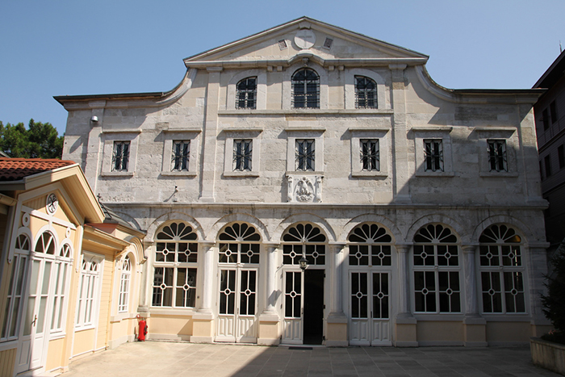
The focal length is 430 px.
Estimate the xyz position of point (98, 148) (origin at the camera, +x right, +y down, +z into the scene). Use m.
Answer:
(-6.51, -1.43, 15.35)

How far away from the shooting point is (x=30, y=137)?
2878 cm

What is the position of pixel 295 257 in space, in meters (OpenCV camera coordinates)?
(0.41, 2.28, 14.20)

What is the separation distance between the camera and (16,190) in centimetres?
746

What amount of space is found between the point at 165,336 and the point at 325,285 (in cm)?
537

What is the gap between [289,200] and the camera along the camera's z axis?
46.9 ft

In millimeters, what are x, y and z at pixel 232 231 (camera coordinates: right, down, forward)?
(-1660, 1431, 14484)

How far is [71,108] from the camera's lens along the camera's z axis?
51.6 ft

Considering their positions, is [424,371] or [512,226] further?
[512,226]

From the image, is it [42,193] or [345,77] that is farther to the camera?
[345,77]

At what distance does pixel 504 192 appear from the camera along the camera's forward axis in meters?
14.3

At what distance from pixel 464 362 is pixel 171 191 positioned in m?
10.2

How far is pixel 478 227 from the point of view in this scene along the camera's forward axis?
46.0ft

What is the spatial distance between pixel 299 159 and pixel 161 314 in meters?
6.83

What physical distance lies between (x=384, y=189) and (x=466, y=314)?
464cm

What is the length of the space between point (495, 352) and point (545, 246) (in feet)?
12.7

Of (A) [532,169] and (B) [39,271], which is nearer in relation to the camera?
(B) [39,271]

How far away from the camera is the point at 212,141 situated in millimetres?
15047

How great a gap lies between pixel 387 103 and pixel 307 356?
8.78 meters

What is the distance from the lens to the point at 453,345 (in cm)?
1341

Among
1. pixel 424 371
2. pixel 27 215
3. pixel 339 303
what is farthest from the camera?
pixel 339 303

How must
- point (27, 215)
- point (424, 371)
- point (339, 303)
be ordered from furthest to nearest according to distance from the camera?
1. point (339, 303)
2. point (424, 371)
3. point (27, 215)

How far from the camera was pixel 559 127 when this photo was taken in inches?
786
